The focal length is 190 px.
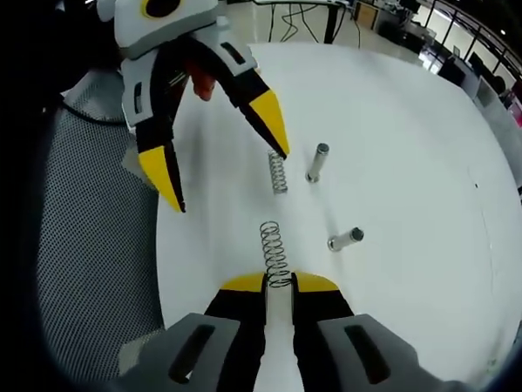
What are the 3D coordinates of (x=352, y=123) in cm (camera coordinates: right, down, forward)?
(14.1, -11.4, 24.7)

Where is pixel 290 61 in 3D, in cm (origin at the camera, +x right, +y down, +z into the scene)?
(6.1, -30.2, 33.1)

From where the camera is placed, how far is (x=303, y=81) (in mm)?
294

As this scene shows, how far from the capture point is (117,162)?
187mm

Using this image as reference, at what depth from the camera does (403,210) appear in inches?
7.34

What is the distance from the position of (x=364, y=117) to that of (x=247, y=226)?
0.254 metres

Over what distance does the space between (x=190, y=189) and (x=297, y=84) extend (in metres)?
0.260

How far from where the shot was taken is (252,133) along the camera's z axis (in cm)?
24.5

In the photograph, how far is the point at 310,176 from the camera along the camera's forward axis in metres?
0.204

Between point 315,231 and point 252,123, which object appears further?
point 315,231

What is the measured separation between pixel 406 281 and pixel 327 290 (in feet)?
0.539

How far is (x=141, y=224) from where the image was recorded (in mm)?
210

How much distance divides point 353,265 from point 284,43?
54.7 centimetres

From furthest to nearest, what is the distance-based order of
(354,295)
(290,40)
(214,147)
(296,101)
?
1. (290,40)
2. (296,101)
3. (214,147)
4. (354,295)

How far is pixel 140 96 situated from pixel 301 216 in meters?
0.190

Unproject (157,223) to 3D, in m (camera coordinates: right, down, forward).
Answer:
(-0.131, 0.034, 0.205)

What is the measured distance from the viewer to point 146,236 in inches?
8.31

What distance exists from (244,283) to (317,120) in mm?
242

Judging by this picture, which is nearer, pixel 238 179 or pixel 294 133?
pixel 238 179

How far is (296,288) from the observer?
90 mm

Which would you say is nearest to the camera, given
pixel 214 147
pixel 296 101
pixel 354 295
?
pixel 354 295

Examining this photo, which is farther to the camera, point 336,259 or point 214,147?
point 214,147

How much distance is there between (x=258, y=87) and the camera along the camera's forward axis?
0.115 m
